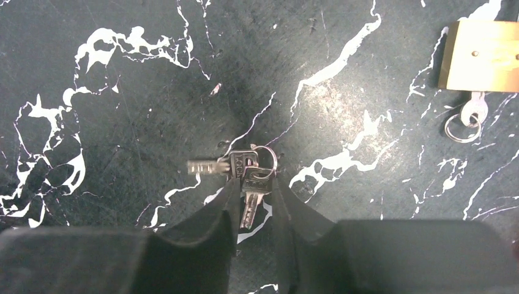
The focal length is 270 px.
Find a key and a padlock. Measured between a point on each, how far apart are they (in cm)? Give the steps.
Key: at (250, 206), depth ≈ 15.5 cm
Padlock: at (483, 54), depth ≈ 12.1 cm
Difference in the image plane ≈ 13.3 cm
Depth difference = 15.5 − 12.1 = 3.4 cm
Straight-line distance = √(difference in the image plane² + depth difference²) = √(13.3² + 3.4²) = 13.7 cm
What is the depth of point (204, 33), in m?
0.138
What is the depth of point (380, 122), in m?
0.142
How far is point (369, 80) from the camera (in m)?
0.138
